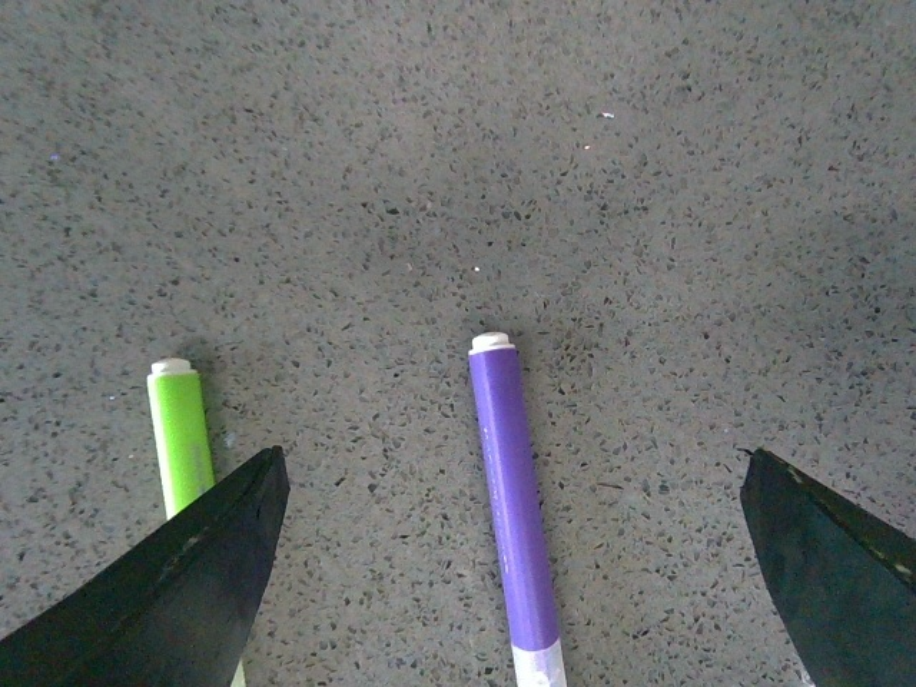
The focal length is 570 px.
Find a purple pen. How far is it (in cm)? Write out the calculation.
Location: (501, 415)
Endpoints: (492, 514), (539, 507)
Size in the image = √((539 - 492)² + (514 - 507)²) = 48 px
Real size ≈ 1.5 cm
Depth = focal length × real size / size in the image = 570 × 1.5 / 48 = 17.8 cm
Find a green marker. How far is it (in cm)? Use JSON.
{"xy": [176, 400], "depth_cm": 18.0}
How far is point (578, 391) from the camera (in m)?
0.187
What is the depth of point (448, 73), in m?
0.201
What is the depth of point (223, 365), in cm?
19.2
